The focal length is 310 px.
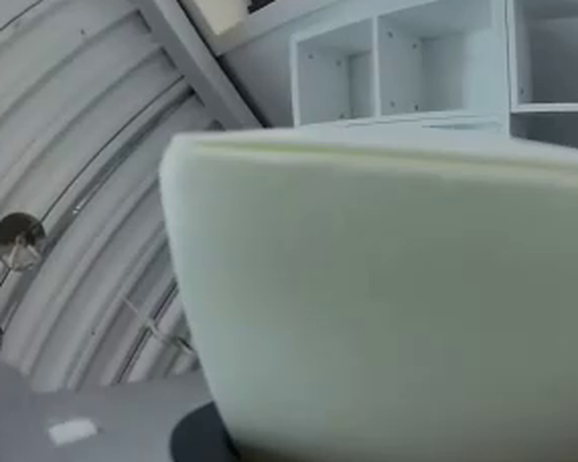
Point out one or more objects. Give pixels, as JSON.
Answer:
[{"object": "board", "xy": [461, 317]}]

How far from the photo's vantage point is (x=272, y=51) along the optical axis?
4.202ft

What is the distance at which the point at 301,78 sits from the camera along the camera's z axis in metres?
0.884

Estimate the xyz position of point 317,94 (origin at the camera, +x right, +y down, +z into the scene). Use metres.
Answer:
(0.066, -0.425, 0.930)

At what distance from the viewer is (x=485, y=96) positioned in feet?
2.136

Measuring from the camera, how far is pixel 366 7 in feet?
2.714

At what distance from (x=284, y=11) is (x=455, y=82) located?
2.396ft

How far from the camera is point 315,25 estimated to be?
101.8 centimetres

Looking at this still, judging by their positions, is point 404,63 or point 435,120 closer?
point 435,120

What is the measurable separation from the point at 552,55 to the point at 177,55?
166.7 centimetres

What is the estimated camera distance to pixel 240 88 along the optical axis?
1663 millimetres

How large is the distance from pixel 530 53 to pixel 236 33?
1.248m

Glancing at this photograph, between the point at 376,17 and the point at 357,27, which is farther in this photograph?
the point at 357,27

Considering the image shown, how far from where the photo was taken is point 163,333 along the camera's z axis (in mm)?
1359

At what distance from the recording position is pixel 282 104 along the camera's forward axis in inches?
60.80

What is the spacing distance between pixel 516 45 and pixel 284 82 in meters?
1.140

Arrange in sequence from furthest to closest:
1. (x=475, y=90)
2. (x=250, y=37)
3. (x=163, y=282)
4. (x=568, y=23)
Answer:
(x=163, y=282)
(x=250, y=37)
(x=475, y=90)
(x=568, y=23)

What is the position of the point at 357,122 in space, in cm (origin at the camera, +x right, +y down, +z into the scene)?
(16.0, -27.6, 74.5)
